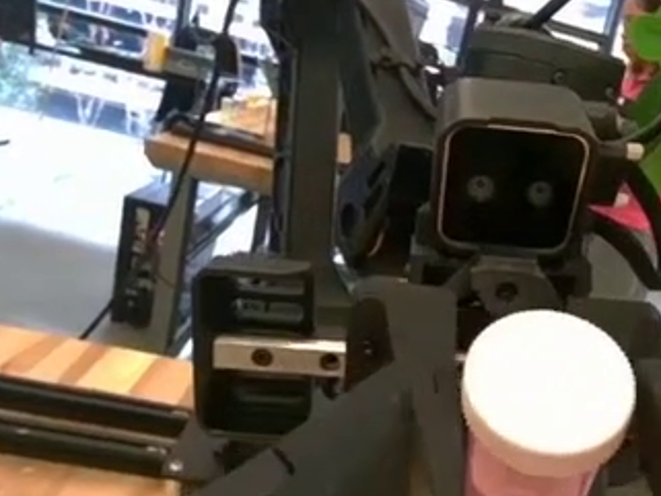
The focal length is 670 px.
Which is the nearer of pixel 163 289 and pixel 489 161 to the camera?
pixel 489 161

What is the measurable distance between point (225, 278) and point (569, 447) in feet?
0.456

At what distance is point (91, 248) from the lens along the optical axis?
326.4 centimetres

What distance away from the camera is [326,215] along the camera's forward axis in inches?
19.80

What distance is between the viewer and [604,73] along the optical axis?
9.94 inches

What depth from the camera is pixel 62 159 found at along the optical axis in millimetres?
4395

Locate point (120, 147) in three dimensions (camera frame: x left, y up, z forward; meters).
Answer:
(1.232, 0.604, 4.363)

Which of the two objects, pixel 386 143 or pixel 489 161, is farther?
pixel 386 143

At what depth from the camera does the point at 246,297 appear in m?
0.213

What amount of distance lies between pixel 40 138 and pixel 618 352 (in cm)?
467.2

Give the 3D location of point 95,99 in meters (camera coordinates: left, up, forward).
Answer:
(1.344, 0.868, 4.290)

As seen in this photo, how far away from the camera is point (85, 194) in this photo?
404.8 cm

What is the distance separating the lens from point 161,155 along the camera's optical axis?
1834mm

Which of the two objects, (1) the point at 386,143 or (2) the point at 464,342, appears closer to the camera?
(2) the point at 464,342

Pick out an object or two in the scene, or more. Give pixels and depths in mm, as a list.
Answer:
- cap (548,390): 92 mm

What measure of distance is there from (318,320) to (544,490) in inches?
5.10

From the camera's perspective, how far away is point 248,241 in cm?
289.3

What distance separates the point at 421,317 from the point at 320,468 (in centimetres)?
11.3
